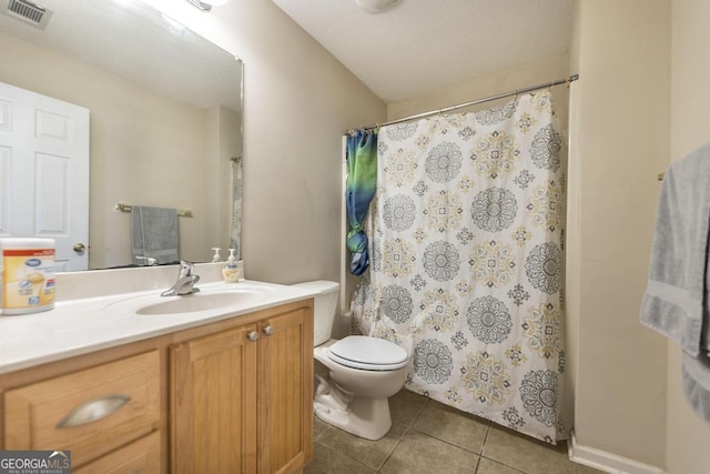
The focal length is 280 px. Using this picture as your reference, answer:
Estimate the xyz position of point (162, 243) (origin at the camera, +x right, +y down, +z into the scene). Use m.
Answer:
(-0.80, 0.03, 1.16)

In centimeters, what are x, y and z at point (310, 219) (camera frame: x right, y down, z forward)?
(-30, -12, 187)

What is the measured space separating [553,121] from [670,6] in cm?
55

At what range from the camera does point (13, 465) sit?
1.63 feet

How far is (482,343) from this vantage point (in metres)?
1.59

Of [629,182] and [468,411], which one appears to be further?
[468,411]

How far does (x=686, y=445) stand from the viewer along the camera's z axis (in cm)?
100

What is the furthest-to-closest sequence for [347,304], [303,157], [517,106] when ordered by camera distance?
[347,304]
[303,157]
[517,106]

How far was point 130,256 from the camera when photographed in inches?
41.7

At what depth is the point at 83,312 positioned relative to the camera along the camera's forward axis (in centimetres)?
79

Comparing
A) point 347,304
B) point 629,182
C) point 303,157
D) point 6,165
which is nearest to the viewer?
point 6,165

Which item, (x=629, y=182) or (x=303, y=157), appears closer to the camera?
(x=629, y=182)

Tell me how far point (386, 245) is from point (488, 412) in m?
1.13

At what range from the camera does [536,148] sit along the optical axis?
1455 millimetres

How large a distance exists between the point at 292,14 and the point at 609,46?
5.48 feet

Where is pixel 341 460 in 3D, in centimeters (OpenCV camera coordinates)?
(-7, 106, 132)

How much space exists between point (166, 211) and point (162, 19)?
2.66 feet

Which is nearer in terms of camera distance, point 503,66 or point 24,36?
point 24,36

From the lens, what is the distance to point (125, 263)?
105 centimetres

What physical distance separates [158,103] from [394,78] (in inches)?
70.8

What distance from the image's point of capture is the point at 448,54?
201 centimetres

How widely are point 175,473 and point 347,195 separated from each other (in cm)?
169

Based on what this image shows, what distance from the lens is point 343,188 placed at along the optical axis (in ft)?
7.03
